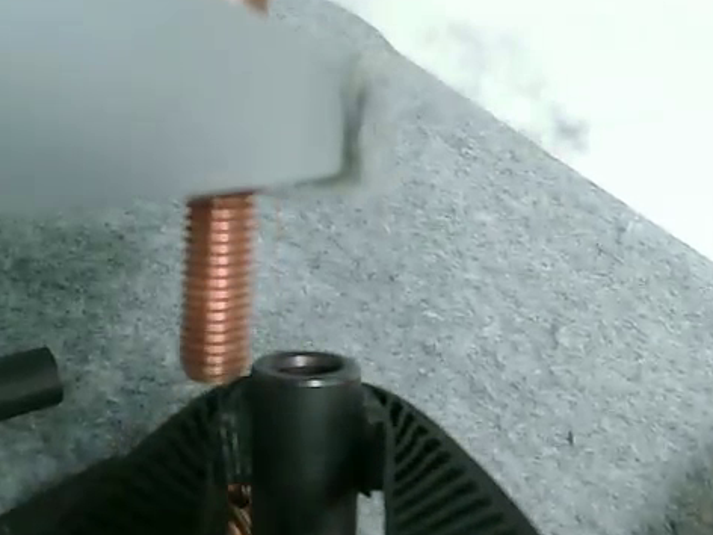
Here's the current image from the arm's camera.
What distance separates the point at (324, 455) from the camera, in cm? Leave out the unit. 10.9
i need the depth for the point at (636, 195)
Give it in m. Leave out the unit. 0.425
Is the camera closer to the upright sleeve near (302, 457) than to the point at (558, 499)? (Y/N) Y
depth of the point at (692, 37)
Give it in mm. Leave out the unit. 377
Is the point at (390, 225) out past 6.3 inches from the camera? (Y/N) Y
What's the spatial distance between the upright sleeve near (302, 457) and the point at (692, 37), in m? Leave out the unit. 0.365
